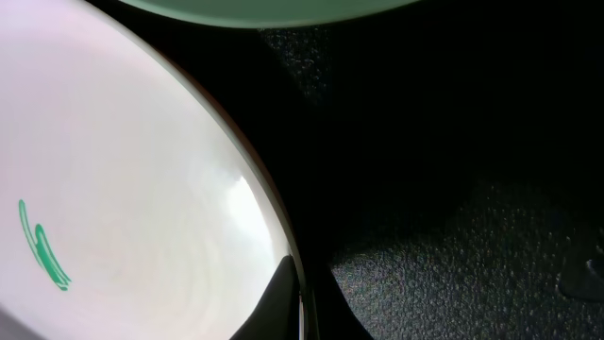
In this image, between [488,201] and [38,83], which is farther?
[38,83]

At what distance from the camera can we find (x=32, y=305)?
0.149 meters

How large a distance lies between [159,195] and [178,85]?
39mm

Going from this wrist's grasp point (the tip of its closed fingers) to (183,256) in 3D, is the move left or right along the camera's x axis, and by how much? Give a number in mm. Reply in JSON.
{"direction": "left", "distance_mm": 42}

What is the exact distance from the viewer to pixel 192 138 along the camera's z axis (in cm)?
9.3

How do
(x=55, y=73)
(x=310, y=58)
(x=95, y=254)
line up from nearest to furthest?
(x=310, y=58)
(x=55, y=73)
(x=95, y=254)

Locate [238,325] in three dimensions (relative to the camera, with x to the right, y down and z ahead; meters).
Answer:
(-0.023, 0.060, 0.117)

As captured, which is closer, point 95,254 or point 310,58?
point 310,58

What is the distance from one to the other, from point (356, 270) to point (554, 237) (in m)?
0.054

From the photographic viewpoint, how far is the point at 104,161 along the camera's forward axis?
0.106 meters

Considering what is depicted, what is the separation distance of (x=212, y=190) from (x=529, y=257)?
9.3 cm

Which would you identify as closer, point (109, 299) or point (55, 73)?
point (55, 73)

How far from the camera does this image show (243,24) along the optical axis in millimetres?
77

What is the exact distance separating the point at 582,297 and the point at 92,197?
0.159 meters

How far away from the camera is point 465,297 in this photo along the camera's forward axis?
0.300ft

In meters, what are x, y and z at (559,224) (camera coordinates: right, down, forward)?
(0.066, 0.014, 0.077)

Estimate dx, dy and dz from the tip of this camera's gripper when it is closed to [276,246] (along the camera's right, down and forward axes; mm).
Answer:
(-7, -10, 3)

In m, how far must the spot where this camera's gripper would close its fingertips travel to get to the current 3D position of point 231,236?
0.026

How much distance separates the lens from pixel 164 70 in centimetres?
8.7

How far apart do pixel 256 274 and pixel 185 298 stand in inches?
1.37

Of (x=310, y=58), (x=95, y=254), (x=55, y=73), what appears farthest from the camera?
(x=95, y=254)

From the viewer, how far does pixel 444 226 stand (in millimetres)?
86

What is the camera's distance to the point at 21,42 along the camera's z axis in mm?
99

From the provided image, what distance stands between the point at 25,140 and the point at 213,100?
84 millimetres

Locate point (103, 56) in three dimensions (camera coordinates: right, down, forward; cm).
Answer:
(-5.9, -3.4, 9.1)

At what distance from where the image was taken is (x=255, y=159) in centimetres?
9.0

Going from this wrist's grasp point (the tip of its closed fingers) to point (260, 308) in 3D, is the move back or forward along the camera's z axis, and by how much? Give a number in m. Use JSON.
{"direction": "back", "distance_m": 0.032}
